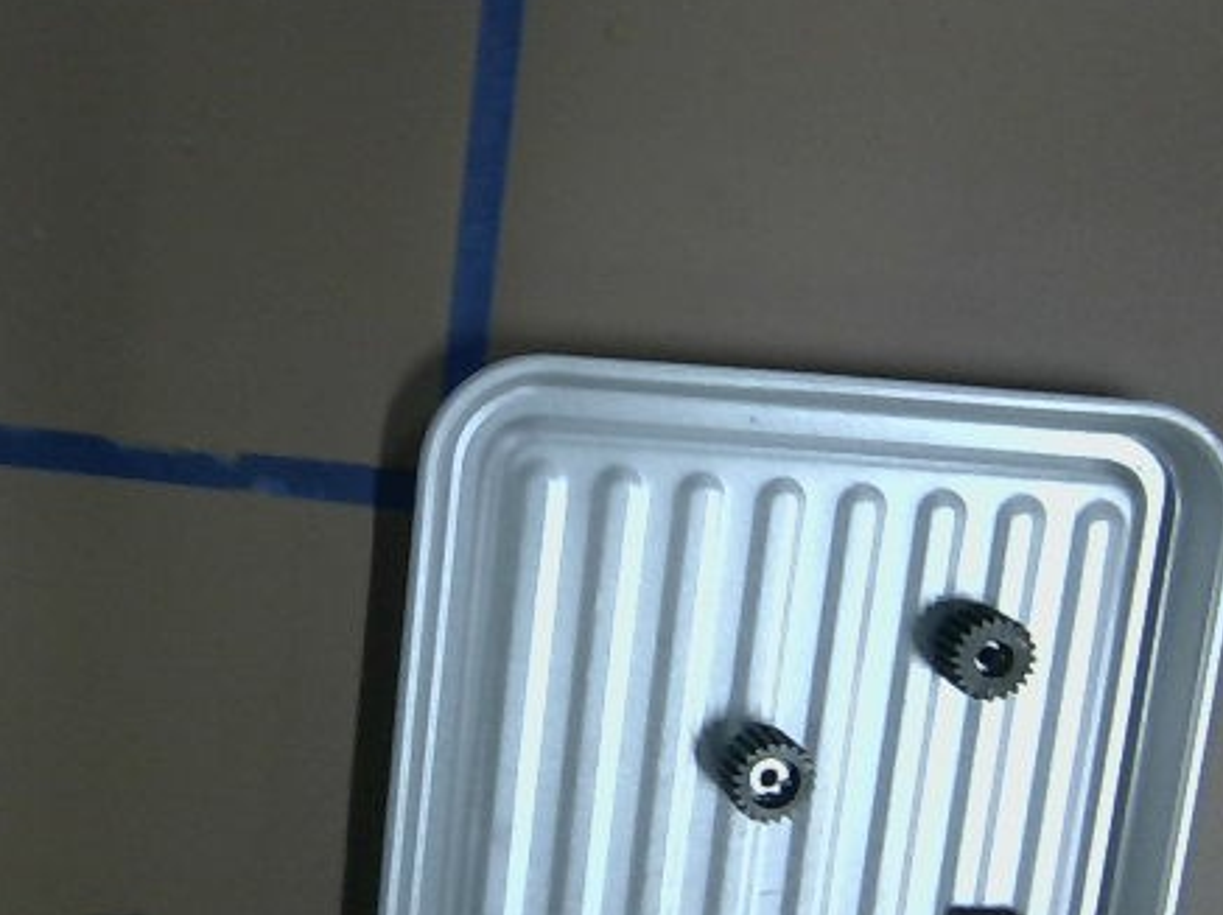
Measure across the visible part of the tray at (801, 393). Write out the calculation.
Physical span ≈ 20.4 cm
Opposite edges: (396, 745), (1191, 808)
Span in the image = √((1191 - 396)² + (808 - 745)²) = 797 px
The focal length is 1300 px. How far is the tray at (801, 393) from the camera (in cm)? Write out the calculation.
Distance from the camera = focal length · physical span / span in the image = 1300 · 20.4 / 797 = 33.3 cm
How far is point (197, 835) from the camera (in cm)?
32.7
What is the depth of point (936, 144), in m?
0.314
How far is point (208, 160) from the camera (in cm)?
30.5
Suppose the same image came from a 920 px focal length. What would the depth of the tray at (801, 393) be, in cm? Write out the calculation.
Distance from the camera = focal length · physical span / span in the image = 920 · 20.4 / 797 = 23.5 cm
